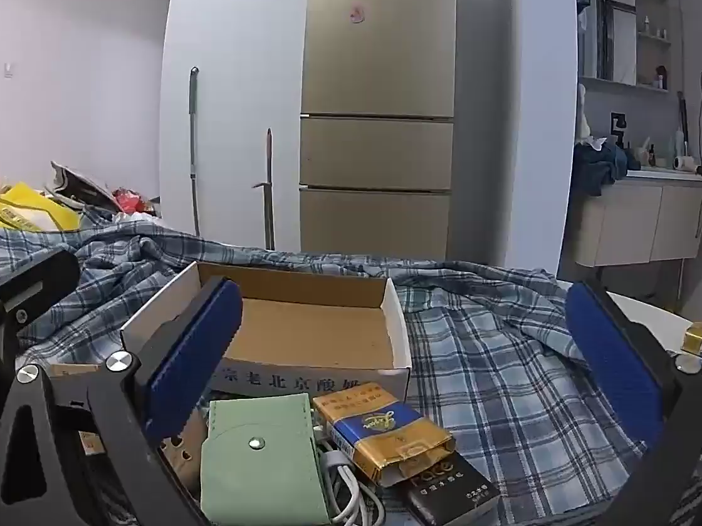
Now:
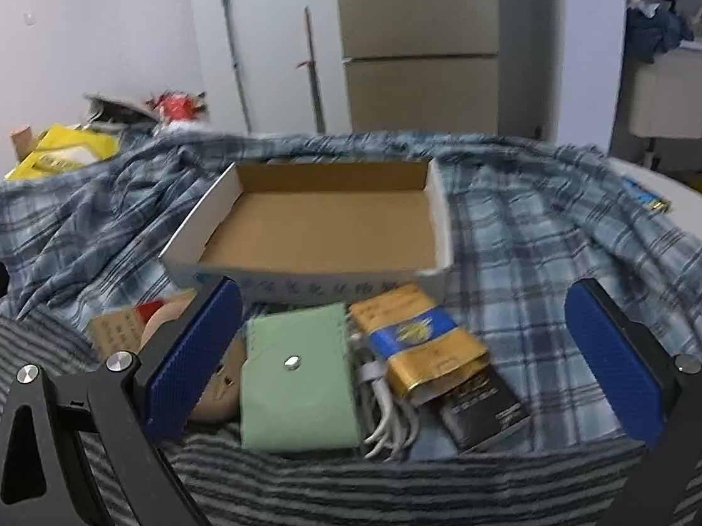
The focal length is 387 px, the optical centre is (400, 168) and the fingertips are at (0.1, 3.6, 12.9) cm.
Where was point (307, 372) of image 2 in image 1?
[271, 453]
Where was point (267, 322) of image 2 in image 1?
[229, 404]
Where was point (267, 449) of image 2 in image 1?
[228, 524]
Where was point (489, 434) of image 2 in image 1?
[460, 512]
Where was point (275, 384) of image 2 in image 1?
[237, 463]
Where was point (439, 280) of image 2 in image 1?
[400, 380]
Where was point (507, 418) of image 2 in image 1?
[477, 497]
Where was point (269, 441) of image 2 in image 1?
[230, 516]
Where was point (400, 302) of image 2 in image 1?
[363, 397]
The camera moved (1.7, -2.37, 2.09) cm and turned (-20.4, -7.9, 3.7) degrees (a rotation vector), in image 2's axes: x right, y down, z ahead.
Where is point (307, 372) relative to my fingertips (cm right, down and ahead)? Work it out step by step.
In image 1: (271, 453)
Lens distortion: too large to triangulate
Depth: about 20.0 cm
Right of the camera: about -5.5 cm
Down from the camera: about 12.0 cm
From the fingertips = (right, down, depth) - fingertips = (-5.5, 12.0, 20.0) - (0.1, 3.6, 12.9) = (-5.6, 8.4, 7.1) cm
Would closing now pinch that exact spot? no
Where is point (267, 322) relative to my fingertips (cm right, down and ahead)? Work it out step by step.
In image 1: (229, 404)
Lens distortion: too large to triangulate
Depth: about 23.3 cm
Right of the camera: about -8.9 cm
Down from the camera: about 10.3 cm
From the fingertips = (right, down, depth) - fingertips = (-8.9, 10.3, 23.3) - (0.1, 3.6, 12.9) = (-9.0, 6.7, 10.4) cm
Would closing now pinch that exact spot? no
